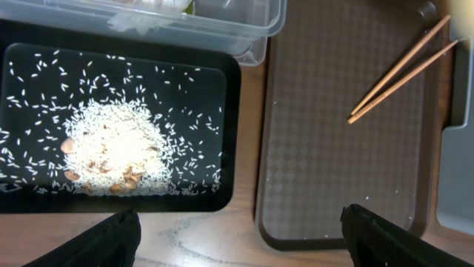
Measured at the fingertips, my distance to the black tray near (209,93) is 9 in.
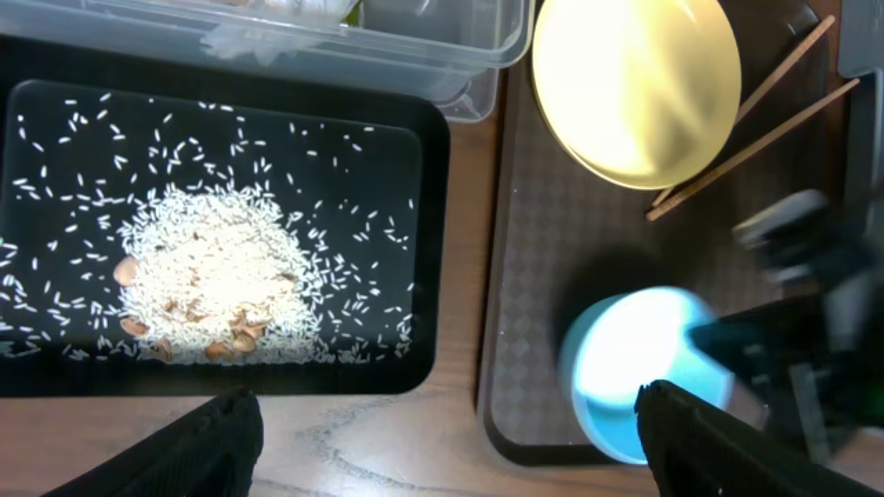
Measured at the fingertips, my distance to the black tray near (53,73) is 12 in.
